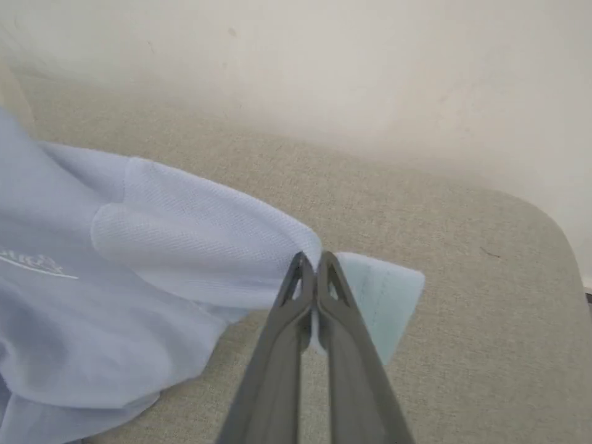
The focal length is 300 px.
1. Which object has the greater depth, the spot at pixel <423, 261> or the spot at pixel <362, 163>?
the spot at pixel <362, 163>
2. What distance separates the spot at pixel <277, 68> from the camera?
0.393 m
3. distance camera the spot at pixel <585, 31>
0.255 m
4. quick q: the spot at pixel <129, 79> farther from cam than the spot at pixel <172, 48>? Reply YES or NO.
YES
